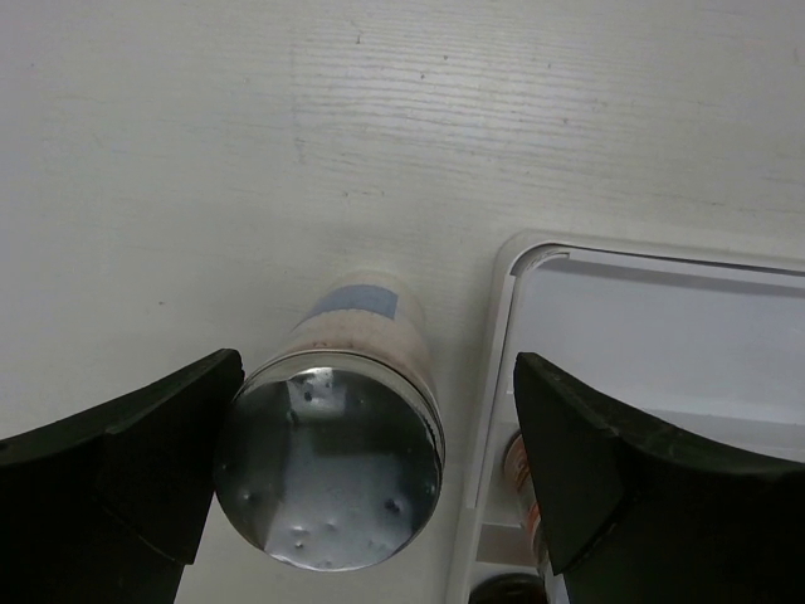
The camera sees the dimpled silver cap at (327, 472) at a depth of 11.6 cm.
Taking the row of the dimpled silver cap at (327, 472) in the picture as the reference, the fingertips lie above it.
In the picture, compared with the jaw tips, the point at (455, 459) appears lower.
